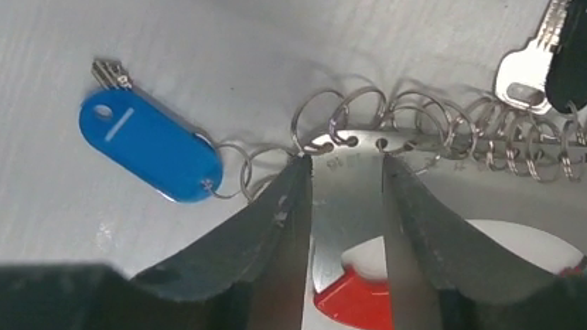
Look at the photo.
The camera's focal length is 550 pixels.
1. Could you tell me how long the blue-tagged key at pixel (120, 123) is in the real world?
0.047 m
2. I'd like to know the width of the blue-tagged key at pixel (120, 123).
0.022 m
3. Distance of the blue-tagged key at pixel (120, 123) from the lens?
0.168 m
